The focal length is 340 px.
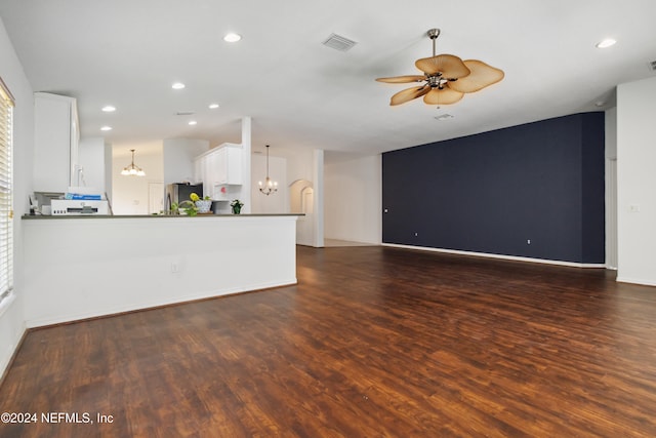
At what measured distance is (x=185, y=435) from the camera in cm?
162

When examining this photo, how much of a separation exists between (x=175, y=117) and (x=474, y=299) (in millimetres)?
5603

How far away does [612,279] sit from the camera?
5.25 meters

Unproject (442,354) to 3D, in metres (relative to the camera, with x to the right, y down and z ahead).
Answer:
(0.86, 1.01, 2.53)

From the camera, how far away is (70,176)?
14.4ft

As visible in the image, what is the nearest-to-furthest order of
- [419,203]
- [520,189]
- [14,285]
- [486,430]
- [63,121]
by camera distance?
[486,430] → [14,285] → [63,121] → [520,189] → [419,203]

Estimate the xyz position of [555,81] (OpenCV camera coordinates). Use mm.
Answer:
(3148, -1904, 4680)

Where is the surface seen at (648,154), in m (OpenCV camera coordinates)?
(4.55, -0.92, 4.79)

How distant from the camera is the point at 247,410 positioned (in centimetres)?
183

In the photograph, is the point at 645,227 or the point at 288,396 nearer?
the point at 288,396

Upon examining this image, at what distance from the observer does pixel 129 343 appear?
2.80m

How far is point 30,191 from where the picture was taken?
3.63 meters

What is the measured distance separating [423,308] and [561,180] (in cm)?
489

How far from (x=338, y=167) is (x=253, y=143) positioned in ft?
14.5

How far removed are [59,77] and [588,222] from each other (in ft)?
28.0

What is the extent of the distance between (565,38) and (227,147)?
543 centimetres

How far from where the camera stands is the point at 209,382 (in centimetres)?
214

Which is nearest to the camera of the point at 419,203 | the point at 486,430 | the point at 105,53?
the point at 486,430

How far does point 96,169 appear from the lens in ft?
24.8

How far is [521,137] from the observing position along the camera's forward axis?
7246mm

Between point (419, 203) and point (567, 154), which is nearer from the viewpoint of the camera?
point (567, 154)

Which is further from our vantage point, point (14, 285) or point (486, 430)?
point (14, 285)

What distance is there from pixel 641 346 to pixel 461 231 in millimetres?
5854
